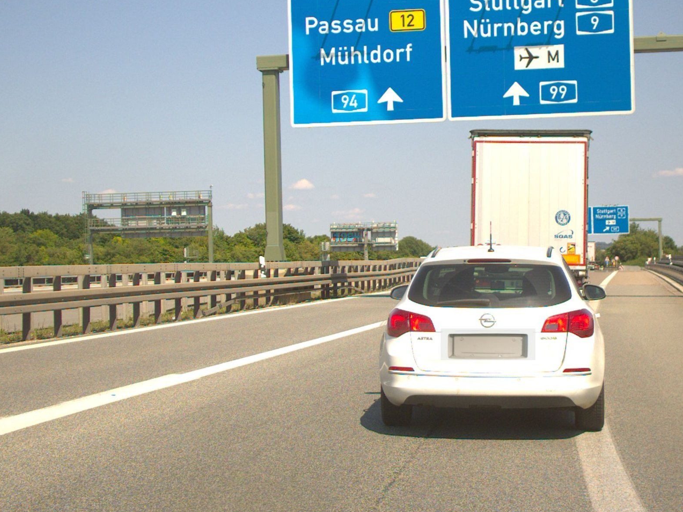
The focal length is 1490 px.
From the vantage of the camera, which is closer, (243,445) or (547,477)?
(547,477)

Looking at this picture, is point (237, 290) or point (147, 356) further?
point (237, 290)

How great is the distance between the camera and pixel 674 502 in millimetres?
8915

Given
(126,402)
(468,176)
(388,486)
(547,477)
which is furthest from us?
(468,176)

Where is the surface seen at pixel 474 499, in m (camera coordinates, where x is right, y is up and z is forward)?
(0.80, -1.46, 8.96)

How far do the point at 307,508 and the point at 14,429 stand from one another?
408cm

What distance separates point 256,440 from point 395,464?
1.59m

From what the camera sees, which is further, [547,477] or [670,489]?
[547,477]

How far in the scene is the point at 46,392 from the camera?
49.2 feet

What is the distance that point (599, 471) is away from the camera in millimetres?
10104

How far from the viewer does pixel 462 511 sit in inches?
337

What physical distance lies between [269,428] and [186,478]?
2.63 meters

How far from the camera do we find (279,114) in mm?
44097

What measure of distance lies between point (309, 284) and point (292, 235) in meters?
2.79

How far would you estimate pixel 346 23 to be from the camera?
43.5 m

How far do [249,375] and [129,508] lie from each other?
866 centimetres

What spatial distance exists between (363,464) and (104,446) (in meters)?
2.04

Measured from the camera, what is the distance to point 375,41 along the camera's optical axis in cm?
4334

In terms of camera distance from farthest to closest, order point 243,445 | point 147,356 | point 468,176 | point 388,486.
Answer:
point 468,176, point 147,356, point 243,445, point 388,486

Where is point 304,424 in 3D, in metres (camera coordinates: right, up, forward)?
(-0.31, -1.39, 12.37)

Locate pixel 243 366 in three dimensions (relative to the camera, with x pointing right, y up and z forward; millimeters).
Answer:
(-1206, -1352, 18245)

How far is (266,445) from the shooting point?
11.2m

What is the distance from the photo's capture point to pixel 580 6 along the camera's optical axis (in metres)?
42.2
